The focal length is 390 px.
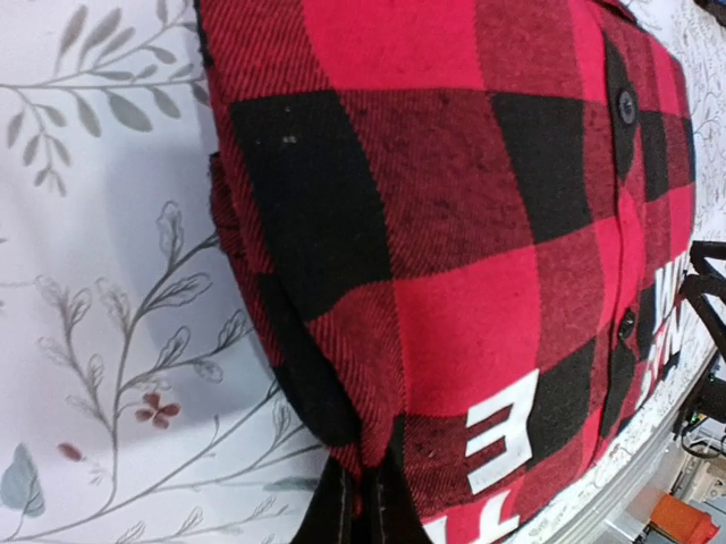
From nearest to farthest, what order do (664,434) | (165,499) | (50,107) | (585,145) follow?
(50,107) < (165,499) < (585,145) < (664,434)

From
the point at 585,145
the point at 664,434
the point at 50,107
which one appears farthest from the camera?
the point at 664,434

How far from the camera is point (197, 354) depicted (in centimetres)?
9.6

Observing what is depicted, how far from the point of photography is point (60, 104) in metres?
0.07

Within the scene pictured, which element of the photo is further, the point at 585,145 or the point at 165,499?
the point at 585,145

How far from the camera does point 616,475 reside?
0.30 metres

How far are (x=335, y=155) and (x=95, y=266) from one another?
65 millimetres

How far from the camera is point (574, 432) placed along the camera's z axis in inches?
5.60

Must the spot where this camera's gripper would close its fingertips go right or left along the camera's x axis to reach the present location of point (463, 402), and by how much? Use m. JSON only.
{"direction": "right", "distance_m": 0.031}

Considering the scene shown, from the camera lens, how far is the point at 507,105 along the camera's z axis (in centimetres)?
10.5

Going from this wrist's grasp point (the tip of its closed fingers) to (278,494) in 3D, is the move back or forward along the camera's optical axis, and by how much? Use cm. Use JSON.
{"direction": "forward", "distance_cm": 2.4}

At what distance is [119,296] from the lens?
3.31 inches

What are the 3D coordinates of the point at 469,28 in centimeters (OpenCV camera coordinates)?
(3.2, -7.0, 9.6)

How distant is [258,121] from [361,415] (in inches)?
2.80

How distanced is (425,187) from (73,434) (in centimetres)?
12.1

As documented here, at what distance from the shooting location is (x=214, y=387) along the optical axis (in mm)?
100

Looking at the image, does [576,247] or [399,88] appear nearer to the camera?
[399,88]

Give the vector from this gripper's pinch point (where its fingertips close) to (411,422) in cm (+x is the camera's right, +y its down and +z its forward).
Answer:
(1.5, -0.7, 1.2)

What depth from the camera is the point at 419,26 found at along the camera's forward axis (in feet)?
0.29

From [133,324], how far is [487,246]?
0.321 ft

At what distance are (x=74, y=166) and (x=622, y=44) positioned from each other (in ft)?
0.72

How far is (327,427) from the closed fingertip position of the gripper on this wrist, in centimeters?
1.7

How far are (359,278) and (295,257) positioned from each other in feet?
0.05

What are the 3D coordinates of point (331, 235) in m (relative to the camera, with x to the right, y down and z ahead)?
(-0.006, -0.007, 0.088)

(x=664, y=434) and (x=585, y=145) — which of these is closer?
(x=585, y=145)

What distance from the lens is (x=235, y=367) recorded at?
0.335 feet

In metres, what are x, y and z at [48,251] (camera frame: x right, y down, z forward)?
(-0.076, -0.004, 0.073)
